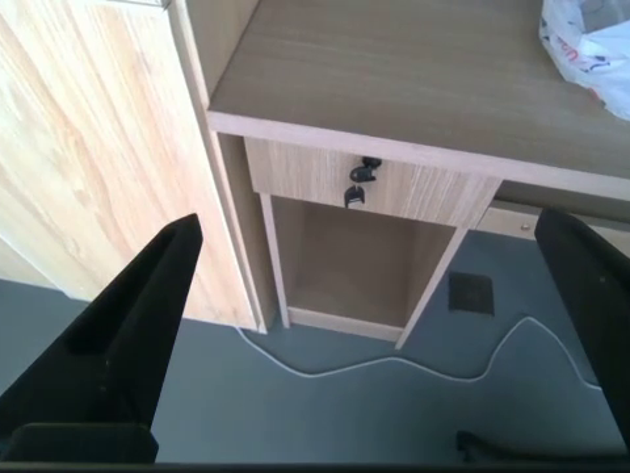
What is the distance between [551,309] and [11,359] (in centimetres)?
140.3

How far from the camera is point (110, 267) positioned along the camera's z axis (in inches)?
31.71

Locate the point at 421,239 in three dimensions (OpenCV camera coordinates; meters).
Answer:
(0.225, 0.009, 0.885)

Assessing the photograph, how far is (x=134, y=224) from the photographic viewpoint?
652mm

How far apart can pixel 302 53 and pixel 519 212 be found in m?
0.323

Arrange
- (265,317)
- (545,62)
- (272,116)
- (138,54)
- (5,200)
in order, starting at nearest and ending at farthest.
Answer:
(138,54) < (272,116) < (545,62) < (5,200) < (265,317)

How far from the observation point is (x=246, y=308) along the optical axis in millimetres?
864

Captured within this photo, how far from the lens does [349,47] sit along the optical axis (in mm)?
513

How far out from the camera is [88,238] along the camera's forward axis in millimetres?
721

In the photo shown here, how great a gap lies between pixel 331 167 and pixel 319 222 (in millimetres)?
580

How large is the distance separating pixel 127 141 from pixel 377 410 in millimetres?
800

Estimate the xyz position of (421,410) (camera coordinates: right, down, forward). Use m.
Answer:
(0.254, 0.411, 0.989)

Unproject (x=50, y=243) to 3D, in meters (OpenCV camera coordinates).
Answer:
(-0.470, 0.014, 0.774)

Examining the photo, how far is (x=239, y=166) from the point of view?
56.5 cm

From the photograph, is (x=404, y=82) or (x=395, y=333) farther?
(x=395, y=333)

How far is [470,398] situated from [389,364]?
20.8 centimetres

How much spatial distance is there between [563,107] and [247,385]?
85.6 cm

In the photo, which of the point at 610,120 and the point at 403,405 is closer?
the point at 610,120

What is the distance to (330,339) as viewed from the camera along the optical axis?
1.067 m

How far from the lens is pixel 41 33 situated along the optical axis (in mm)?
390

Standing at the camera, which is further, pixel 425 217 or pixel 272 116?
pixel 425 217

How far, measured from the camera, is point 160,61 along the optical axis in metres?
0.385

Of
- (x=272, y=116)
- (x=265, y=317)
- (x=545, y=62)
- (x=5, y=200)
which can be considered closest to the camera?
(x=272, y=116)
